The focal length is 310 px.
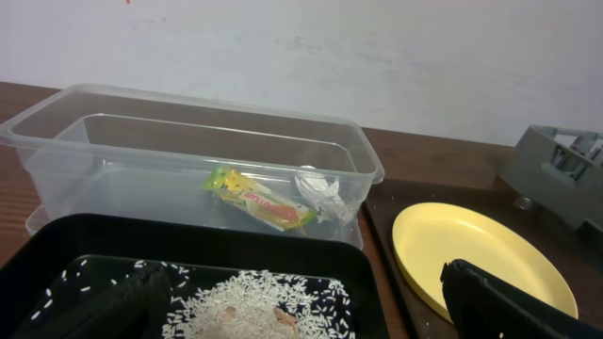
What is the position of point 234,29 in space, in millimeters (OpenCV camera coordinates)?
(-118, -238, 517)

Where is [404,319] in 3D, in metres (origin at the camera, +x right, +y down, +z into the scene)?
(0.090, 0.134, 0.273)

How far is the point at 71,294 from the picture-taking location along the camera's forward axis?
23.6 centimetres

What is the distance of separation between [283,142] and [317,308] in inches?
7.75

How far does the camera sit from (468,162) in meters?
0.591

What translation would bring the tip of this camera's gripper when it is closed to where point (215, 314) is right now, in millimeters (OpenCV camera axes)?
(-69, 82, 146)

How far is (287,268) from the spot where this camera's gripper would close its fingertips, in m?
0.202

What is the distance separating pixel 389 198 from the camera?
0.430 m

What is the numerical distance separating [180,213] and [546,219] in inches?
19.87

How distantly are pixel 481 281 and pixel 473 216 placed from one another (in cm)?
37.0

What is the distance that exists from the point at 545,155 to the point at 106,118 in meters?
0.624

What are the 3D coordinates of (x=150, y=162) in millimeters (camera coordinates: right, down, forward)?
(-121, -6, 241)

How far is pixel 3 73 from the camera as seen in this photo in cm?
51.3

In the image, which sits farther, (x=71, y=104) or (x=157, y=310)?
(x=71, y=104)

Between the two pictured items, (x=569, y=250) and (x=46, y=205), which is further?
(x=569, y=250)

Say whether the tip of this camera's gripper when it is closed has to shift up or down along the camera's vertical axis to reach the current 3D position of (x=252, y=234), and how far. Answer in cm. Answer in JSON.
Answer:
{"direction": "down", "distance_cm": 2.3}

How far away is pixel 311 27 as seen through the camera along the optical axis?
0.529 m

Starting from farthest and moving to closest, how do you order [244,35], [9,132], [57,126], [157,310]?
1. [244,35]
2. [57,126]
3. [9,132]
4. [157,310]

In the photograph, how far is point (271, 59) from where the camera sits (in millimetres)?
550

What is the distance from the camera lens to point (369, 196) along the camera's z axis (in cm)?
42.2

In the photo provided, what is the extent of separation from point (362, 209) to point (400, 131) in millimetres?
318

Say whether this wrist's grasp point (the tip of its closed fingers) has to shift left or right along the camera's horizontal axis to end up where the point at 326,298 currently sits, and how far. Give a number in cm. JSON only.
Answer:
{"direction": "right", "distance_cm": 2.1}

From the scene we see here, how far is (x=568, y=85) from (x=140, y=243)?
32.90 inches

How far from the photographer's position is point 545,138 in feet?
1.591

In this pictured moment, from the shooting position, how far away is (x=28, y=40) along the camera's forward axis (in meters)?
0.491

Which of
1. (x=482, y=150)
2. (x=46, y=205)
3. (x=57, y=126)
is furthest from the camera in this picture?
(x=482, y=150)

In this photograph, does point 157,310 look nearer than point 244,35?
Yes
